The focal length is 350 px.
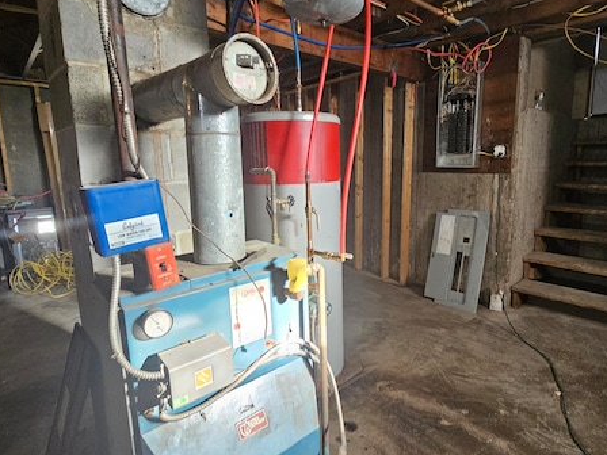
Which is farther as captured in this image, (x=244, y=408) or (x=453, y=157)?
(x=453, y=157)

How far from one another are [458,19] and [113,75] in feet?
7.95

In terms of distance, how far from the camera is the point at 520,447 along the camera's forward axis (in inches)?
58.5

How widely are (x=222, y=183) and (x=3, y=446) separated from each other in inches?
67.8

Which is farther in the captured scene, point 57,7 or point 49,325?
point 49,325

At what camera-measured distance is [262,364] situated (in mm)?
1002

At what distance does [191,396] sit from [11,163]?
539 cm

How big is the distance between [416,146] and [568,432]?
246 centimetres

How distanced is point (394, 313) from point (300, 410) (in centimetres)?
205

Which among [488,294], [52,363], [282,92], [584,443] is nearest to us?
[584,443]

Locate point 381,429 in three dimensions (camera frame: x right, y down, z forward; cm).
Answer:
(38, 95, 166)

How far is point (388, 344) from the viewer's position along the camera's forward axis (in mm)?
2401

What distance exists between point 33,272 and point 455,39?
15.3 ft

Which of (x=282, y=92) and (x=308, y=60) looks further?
(x=282, y=92)

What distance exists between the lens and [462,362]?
7.01ft

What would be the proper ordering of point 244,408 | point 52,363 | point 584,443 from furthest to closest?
point 52,363
point 584,443
point 244,408

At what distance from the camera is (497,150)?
8.63ft

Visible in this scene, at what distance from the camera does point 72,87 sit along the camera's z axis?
4.09 feet

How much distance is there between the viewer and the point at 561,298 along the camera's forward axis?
2.57m

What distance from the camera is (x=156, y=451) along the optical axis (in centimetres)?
82

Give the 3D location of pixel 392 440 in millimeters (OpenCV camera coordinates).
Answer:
(413, 967, 1591)

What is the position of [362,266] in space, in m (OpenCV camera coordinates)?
(0.69, 0.43, 3.96)

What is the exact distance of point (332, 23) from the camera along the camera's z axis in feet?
3.55
